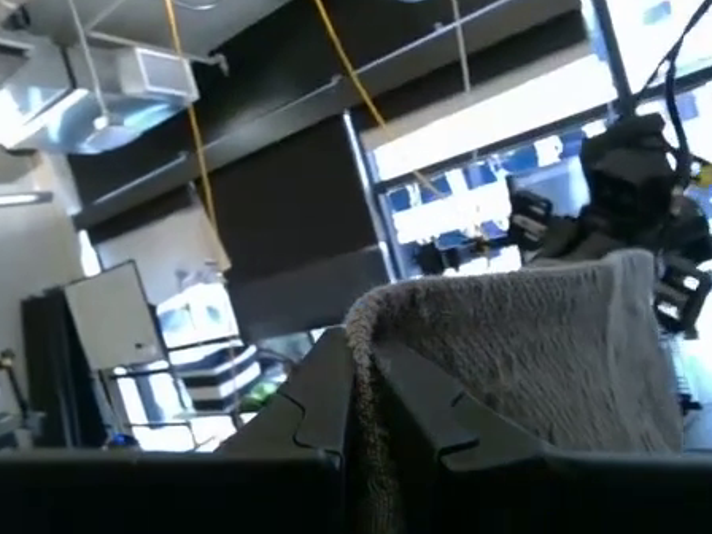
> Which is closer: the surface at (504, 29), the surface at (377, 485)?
The surface at (377, 485).
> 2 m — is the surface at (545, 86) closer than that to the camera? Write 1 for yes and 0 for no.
0
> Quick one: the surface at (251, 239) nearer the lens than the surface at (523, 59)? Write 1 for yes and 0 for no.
0
